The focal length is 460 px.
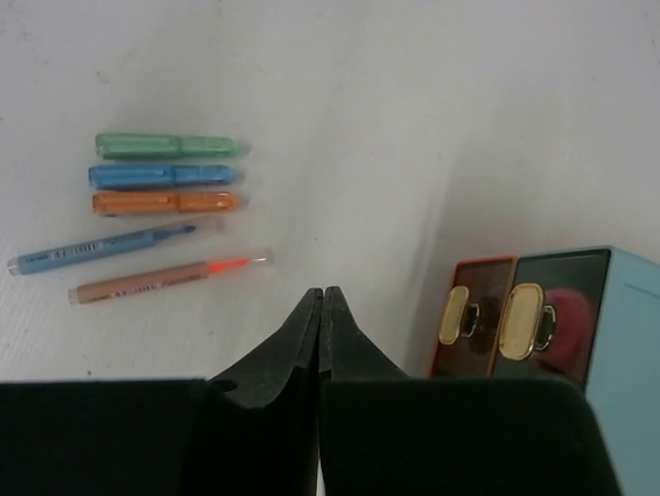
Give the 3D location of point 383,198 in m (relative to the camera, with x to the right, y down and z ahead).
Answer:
(0.039, -0.036, 0.334)

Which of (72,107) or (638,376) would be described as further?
(72,107)

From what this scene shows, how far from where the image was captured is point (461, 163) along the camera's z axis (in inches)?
13.86

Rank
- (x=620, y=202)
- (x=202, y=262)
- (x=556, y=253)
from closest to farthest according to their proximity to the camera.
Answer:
(x=556, y=253) < (x=202, y=262) < (x=620, y=202)

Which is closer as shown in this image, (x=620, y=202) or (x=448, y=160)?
(x=448, y=160)

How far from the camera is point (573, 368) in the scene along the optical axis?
0.660 feet

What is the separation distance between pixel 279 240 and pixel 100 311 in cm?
11.8

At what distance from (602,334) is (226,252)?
0.22m

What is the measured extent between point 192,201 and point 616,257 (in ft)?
0.76

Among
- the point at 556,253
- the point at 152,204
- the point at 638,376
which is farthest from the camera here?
the point at 152,204

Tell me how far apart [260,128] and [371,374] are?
265 millimetres

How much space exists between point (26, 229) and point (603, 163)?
0.43 metres

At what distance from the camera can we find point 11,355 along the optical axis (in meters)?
0.27

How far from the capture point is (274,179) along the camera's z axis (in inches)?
12.47

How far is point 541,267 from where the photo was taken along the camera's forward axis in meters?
0.24

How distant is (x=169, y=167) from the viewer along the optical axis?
281 mm

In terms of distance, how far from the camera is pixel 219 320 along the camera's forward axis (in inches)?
11.83

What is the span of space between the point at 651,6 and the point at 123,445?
55.1 centimetres

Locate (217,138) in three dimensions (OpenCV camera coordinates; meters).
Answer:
(-0.071, -0.070, 0.293)

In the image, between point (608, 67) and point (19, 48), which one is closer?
point (19, 48)

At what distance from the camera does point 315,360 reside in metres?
0.09

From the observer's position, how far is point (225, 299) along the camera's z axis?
30.3cm

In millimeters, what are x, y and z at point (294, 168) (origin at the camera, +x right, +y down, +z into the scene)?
(-25, -55, 321)
